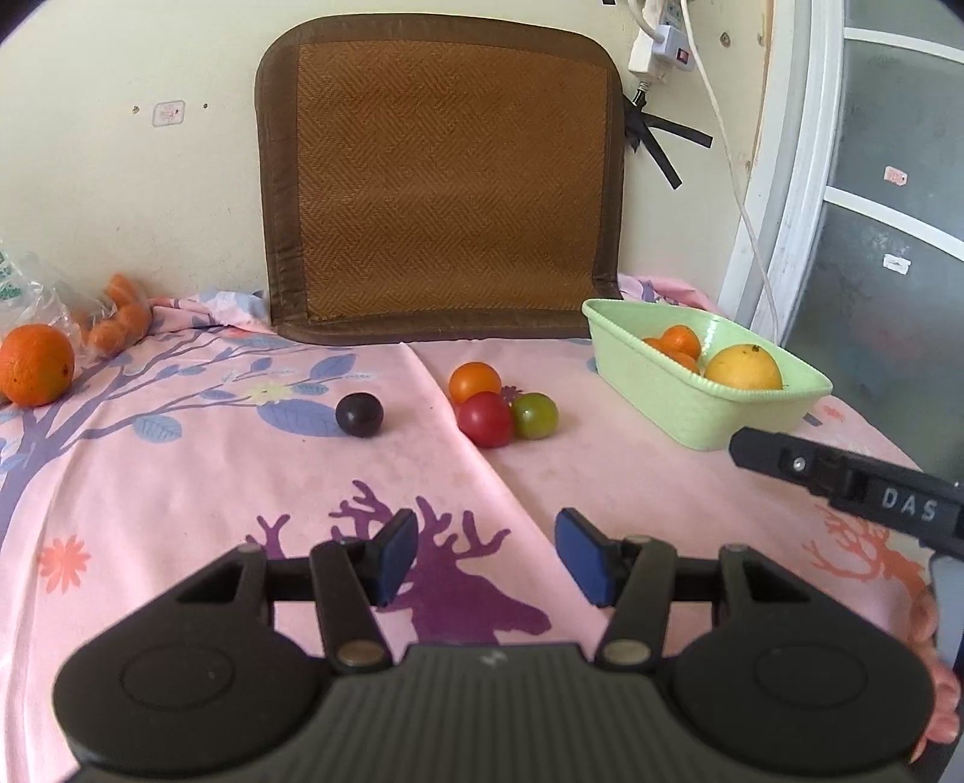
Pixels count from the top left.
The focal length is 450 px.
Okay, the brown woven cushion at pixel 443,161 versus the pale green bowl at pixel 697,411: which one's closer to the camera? The pale green bowl.
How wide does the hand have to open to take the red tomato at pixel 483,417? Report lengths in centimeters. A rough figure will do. Around 3 centimeters.
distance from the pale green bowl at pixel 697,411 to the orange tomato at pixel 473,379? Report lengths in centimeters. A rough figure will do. Around 14 centimeters.
